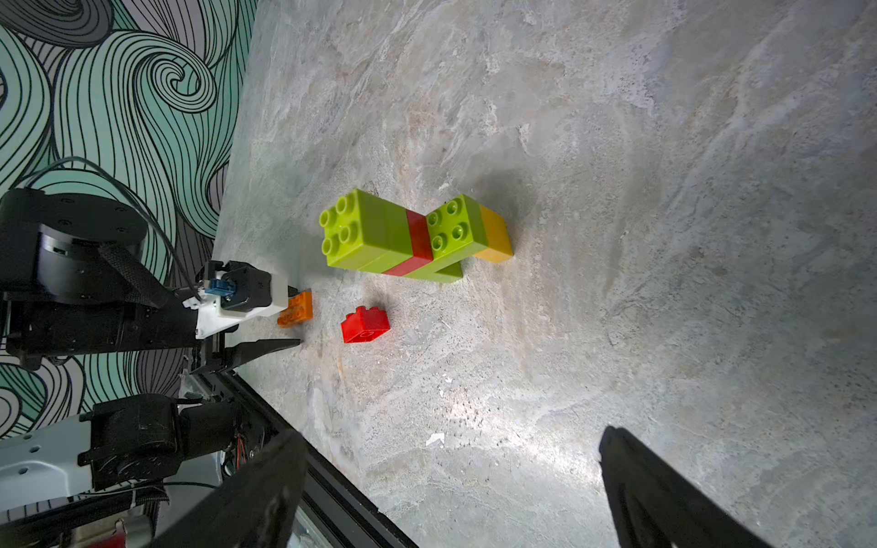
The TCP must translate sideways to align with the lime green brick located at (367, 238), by 4.4 cm to the left.
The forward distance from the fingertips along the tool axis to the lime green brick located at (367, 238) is 9.2 cm.
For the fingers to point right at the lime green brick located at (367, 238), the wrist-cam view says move up.
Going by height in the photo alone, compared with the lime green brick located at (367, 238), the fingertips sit lower.
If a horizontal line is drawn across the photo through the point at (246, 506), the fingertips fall above it.
